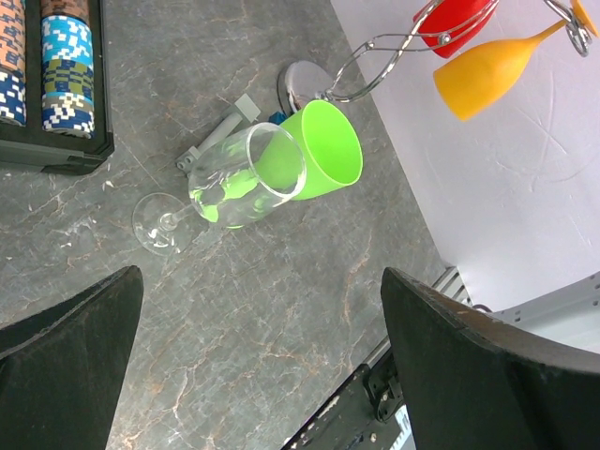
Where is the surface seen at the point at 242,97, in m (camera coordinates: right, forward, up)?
(-0.073, 0.502, 0.160)

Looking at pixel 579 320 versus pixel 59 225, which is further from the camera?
pixel 579 320

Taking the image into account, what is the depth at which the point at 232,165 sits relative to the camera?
284mm

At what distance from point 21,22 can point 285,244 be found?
357 mm

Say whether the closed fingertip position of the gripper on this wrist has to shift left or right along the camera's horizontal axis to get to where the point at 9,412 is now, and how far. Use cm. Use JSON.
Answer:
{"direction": "left", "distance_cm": 3.8}

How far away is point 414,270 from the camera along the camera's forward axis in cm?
74.8

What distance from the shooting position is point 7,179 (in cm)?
31.9

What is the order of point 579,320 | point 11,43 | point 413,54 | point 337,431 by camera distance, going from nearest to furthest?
point 11,43 < point 579,320 < point 337,431 < point 413,54

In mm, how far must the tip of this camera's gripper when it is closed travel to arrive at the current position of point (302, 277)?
391

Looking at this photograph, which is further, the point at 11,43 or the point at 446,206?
the point at 446,206

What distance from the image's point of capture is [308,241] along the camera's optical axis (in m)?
0.565

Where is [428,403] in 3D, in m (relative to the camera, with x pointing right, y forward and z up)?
(0.034, 0.109, -0.047)

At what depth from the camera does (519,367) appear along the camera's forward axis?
0.072 metres

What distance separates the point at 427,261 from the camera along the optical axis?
794mm

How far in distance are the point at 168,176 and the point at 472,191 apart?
0.598 m

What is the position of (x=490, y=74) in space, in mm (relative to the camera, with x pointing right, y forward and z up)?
(240, 530, 190)

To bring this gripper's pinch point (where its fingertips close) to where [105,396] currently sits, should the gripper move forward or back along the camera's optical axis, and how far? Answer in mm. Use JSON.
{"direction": "back", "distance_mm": 40}

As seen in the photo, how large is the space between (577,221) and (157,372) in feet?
2.327

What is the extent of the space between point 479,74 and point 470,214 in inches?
13.51

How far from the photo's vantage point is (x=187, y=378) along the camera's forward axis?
38.6 cm

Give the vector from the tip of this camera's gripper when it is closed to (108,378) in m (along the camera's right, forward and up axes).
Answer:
(-0.041, -0.038, -0.025)

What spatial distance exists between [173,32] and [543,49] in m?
0.577

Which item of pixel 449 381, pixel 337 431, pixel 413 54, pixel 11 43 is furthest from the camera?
pixel 413 54

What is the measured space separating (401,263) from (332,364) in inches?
10.33

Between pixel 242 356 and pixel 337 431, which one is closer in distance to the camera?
pixel 242 356

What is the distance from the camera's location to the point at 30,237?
31.9 cm

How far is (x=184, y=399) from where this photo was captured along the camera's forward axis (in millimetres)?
377
